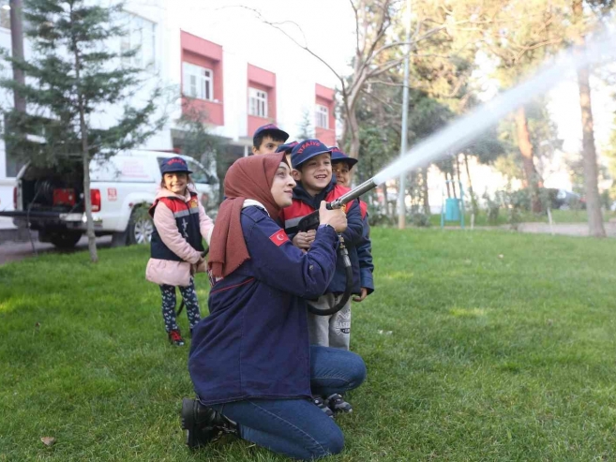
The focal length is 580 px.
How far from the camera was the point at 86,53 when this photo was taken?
8.86 m

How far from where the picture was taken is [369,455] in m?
3.22

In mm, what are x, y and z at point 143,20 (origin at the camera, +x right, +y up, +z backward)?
(-5965, 7667, -21198)

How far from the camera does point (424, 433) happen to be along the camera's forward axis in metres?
3.47

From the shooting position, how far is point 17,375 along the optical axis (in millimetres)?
4387

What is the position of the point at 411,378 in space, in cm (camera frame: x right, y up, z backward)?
(77, -109, -435)

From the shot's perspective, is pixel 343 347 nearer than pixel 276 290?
No

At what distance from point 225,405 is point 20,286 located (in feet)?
16.8

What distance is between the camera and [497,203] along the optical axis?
18303 mm

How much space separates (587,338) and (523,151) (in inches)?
829

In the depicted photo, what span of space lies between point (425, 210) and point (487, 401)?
14.8 metres

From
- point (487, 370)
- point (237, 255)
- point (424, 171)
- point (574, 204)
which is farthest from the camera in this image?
point (574, 204)

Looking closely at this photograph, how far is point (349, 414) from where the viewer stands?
375 centimetres

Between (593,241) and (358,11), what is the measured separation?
7464 mm

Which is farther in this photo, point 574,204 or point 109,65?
point 574,204

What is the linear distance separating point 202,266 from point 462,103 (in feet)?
34.0

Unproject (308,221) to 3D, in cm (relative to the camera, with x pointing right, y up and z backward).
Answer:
(1, 6, -345)

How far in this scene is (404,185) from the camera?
17.6m

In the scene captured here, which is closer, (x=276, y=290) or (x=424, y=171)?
(x=276, y=290)

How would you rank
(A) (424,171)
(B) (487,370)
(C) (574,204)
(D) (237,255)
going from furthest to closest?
(C) (574,204), (A) (424,171), (B) (487,370), (D) (237,255)

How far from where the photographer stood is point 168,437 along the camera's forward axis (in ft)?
11.3

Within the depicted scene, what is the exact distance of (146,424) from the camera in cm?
362

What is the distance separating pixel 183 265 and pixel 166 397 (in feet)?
4.65
